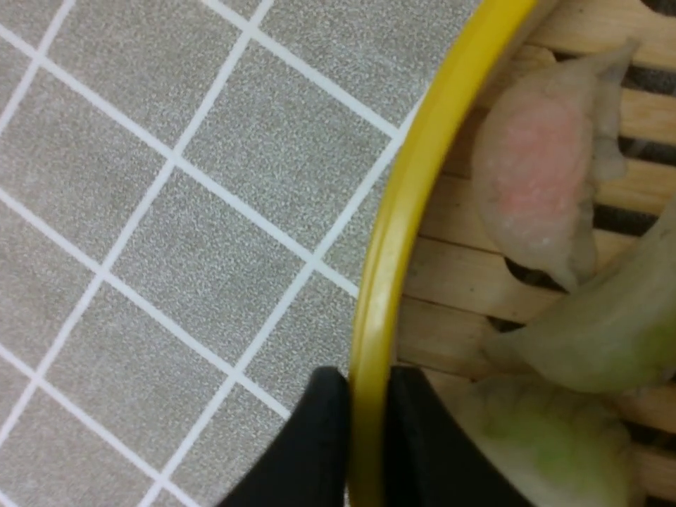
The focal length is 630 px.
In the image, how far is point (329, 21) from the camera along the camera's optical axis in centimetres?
15.8

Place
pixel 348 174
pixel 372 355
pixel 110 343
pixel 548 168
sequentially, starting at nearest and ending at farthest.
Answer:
pixel 372 355, pixel 548 168, pixel 348 174, pixel 110 343

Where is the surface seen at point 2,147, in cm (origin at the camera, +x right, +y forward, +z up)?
(-9.4, 18.2, 3.0)

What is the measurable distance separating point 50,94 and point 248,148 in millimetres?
59

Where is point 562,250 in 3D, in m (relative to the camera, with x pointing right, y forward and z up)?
(0.045, 0.128, 0.001)

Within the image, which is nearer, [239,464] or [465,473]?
[465,473]

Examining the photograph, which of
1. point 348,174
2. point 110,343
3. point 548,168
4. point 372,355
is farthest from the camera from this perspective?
point 110,343

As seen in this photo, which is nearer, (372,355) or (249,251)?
(372,355)

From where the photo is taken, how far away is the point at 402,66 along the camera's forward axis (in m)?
0.15

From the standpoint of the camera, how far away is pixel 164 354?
0.18 meters

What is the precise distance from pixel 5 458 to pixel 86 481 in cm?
2.7

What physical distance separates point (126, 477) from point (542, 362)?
125 millimetres

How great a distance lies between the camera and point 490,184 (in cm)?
12.6

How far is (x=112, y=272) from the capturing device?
0.18m

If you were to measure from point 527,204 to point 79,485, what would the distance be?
0.496 ft

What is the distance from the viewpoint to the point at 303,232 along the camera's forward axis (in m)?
0.17

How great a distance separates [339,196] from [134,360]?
0.246 ft

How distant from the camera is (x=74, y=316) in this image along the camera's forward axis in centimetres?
18.3

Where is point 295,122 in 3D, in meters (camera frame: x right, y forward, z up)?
(-0.011, 0.162, 0.033)

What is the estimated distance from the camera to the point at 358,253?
0.16 m

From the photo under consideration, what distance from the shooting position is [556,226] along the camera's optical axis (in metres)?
0.13

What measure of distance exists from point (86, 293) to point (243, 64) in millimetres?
78
